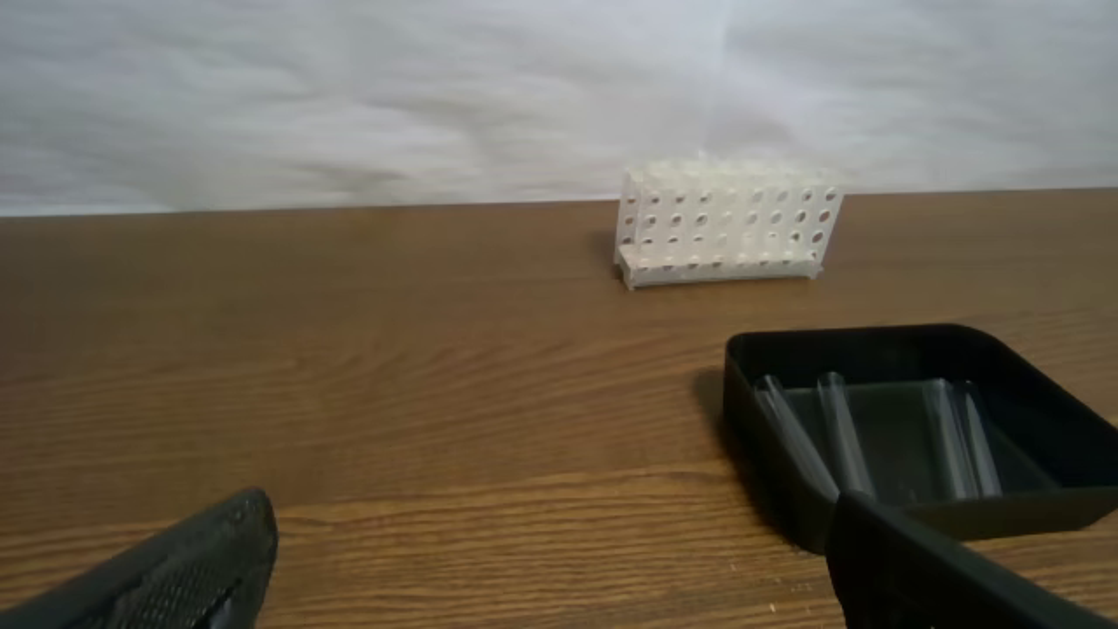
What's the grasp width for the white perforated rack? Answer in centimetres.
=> 9.7
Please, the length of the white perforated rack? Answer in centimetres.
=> 18.5
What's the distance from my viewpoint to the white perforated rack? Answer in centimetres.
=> 46.1
